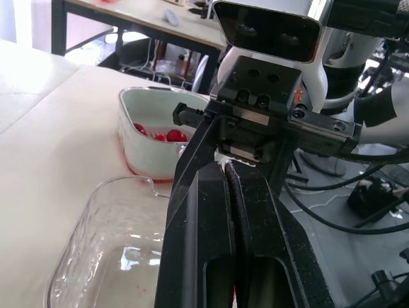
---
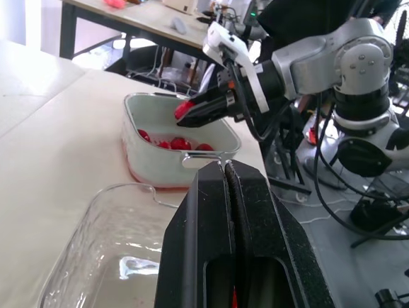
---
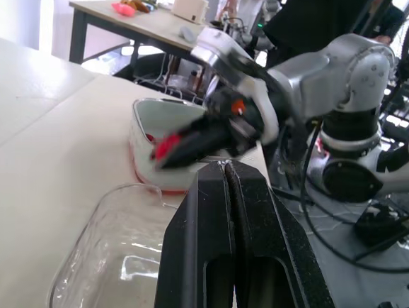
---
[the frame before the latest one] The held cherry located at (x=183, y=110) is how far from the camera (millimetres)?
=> ~352 mm
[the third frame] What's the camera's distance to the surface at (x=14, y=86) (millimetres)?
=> ~475 mm
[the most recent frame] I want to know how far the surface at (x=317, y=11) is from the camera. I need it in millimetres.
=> ~880 mm
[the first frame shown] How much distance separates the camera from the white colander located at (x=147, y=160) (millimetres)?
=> ~346 mm
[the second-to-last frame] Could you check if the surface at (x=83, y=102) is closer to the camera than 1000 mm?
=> yes
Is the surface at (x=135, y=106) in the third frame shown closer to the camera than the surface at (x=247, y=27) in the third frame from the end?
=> no
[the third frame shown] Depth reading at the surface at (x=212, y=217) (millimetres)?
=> ~64 mm
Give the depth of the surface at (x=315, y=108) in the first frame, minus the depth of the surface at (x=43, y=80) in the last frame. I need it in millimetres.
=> -375 mm
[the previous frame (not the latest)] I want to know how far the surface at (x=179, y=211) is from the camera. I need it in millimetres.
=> ~71 mm
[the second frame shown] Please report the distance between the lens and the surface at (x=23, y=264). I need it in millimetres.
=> ~234 mm
